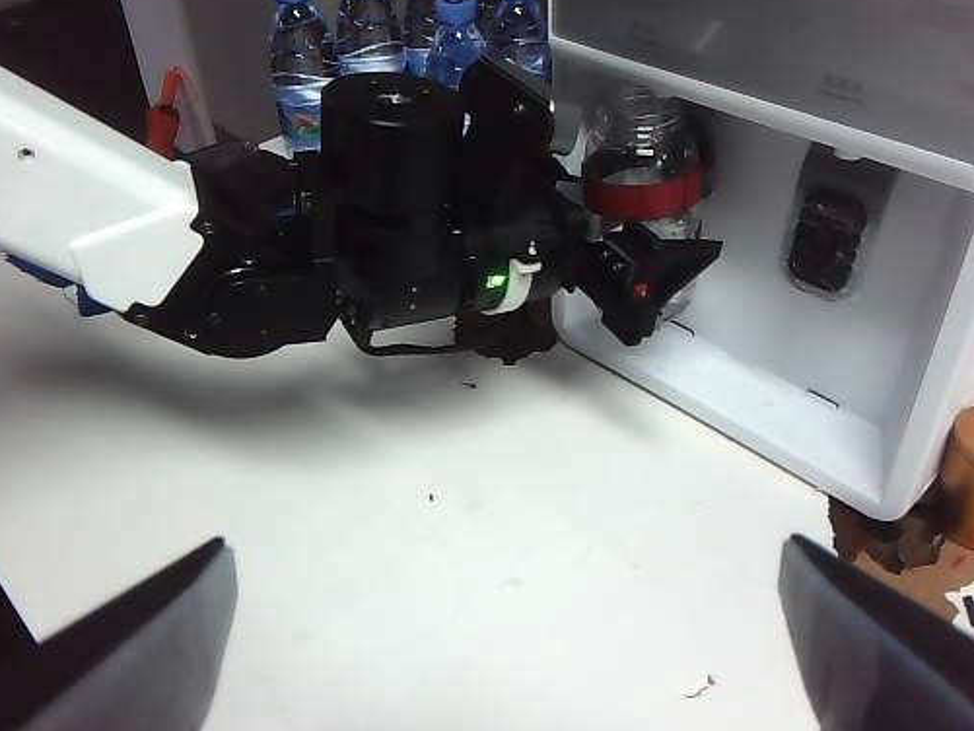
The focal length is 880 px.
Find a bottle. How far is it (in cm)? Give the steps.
Pixel: (368, 35)
Opposite edges: (339, 12), (393, 12)
Span in pixels = 393 - 339 = 54 px
Physical span ~ 5.2 cm
Distance from the camera = focal length * physical span / span in pixels = 880 * 5.2 / 54 = 84.7 cm
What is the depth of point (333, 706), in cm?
42.7
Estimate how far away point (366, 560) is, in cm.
49.1
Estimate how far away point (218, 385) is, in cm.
60.8
